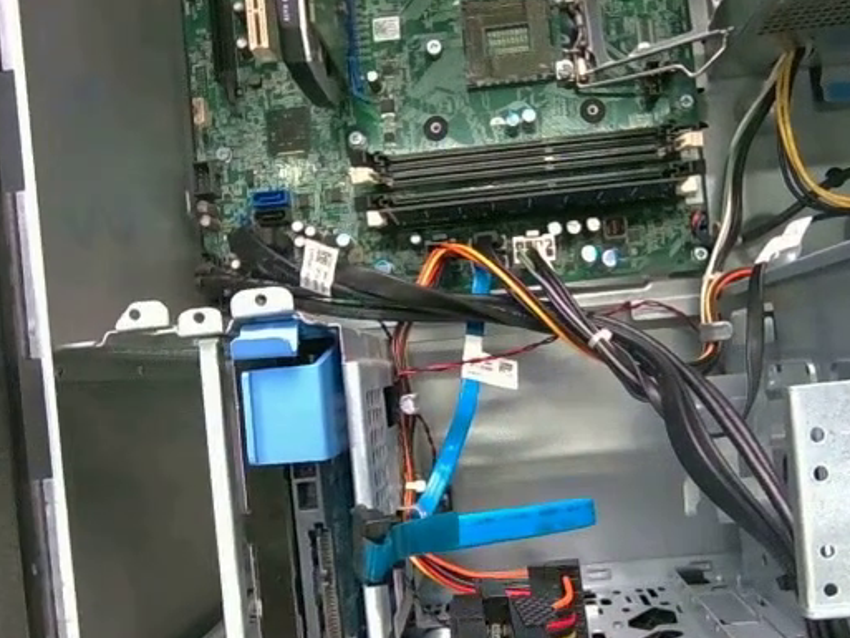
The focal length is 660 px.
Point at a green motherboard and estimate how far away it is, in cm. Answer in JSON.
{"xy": [461, 101], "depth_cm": 31.4}
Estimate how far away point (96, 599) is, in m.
0.208
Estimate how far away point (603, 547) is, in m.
0.329
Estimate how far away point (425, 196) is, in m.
0.308
